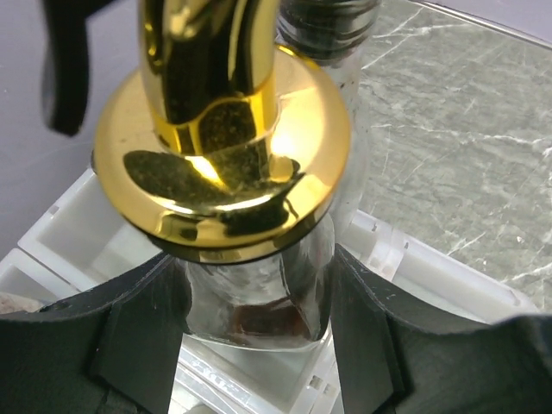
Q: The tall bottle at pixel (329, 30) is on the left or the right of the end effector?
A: Right
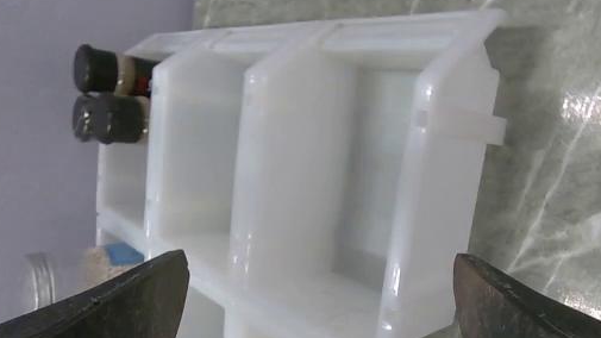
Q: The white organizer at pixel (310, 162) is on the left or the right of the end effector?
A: Left
